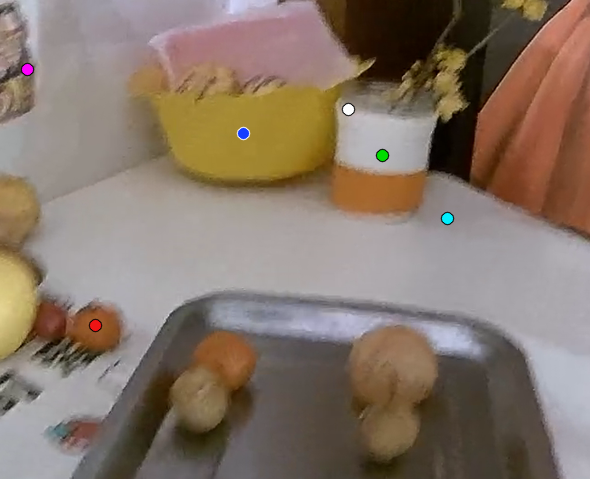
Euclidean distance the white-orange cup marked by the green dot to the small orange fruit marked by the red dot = 28.2 centimetres.
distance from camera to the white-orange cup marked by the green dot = 54.8 centimetres.
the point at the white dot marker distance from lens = 54.9 centimetres.
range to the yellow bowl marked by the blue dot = 57.0 centimetres.
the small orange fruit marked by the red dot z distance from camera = 36.5 centimetres.
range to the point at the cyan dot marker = 58.6 centimetres.
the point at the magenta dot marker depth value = 52.7 centimetres.
